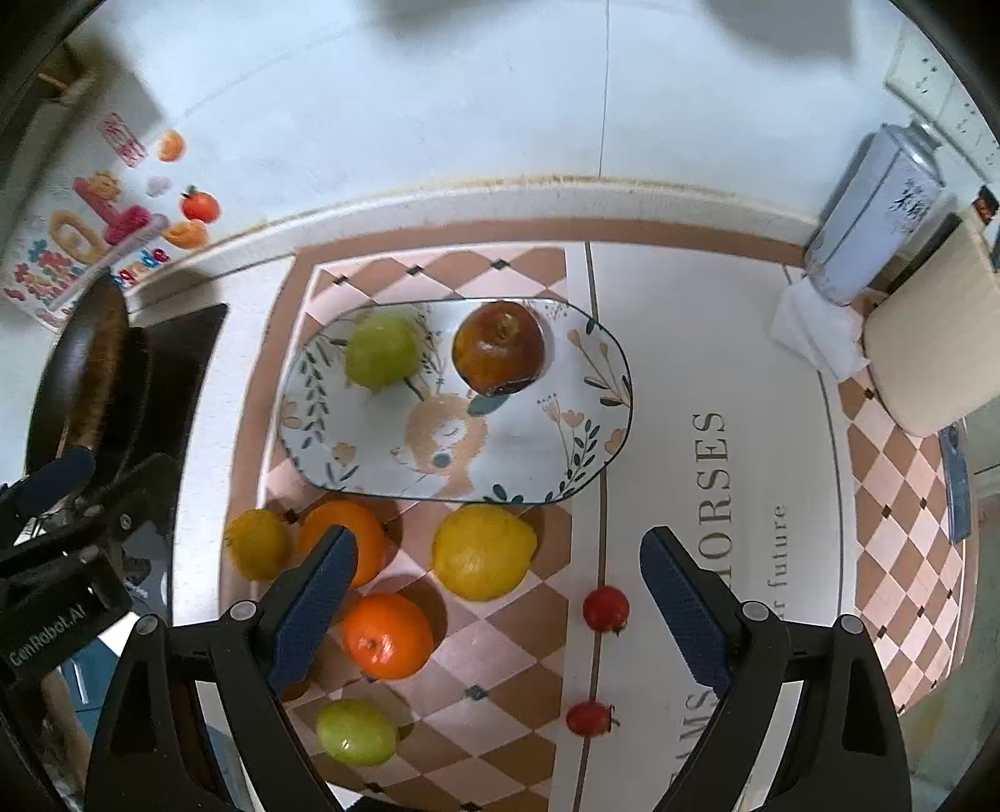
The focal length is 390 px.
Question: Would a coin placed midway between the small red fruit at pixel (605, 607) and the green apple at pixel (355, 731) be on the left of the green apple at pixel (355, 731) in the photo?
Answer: No.

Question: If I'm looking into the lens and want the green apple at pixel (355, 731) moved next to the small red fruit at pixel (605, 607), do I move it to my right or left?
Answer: Left.

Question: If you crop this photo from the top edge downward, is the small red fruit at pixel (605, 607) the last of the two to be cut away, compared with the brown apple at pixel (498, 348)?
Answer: Yes.

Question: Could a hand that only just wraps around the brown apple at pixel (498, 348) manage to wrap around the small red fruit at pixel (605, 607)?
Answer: Yes.

